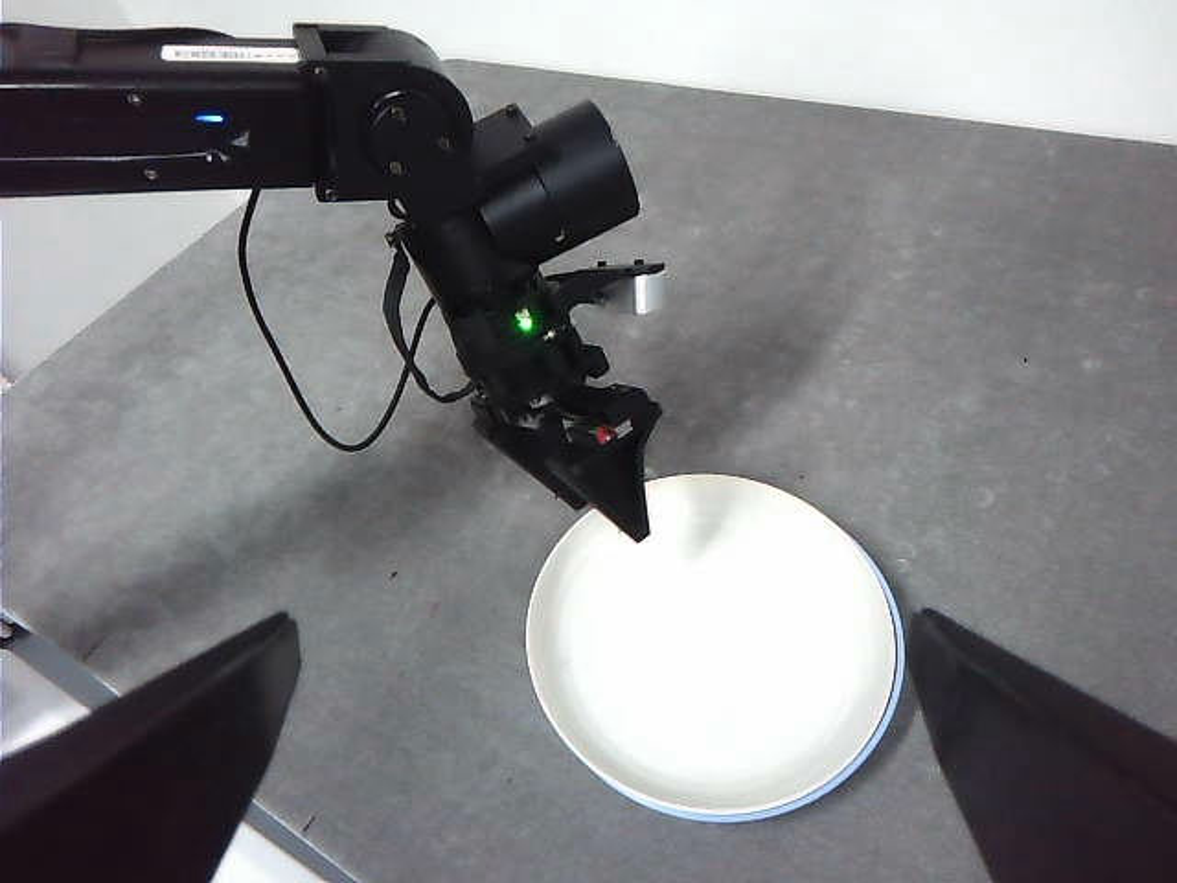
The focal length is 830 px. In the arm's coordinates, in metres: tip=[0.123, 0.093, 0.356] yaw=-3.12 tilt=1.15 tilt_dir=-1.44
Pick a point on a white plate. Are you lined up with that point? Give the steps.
White plate: at (719, 646)
Going straight down, the gripper lands: below the picture
Offset right in the picture ≈ -0.005 m
Offset up in the picture ≈ 0.183 m
Picture right, in the arm's axes = (cos(yaw), sin(yaw)) = (cos(-3.12), sin(-3.12)) = (-1.000, -0.022)
Picture up, in the arm's axes = (-sin(yaw), cos(yaw)) = (0.022, -1.000)
Move = offset right * picture right + offset up * picture up = -0.005 * (-1.000, -0.022) + 0.183 * (0.022, -1.000) = (0.009, -0.183) m
New position = tip + move = (0.123, 0.093) + (0.009, -0.183) = (0.132, -0.090) m
Length of the move = sqrt(0.009^2 + (-0.183)^2) = 0.183 m
Lined up (within 0.02 m)? 0.183 >= 0.02, so no
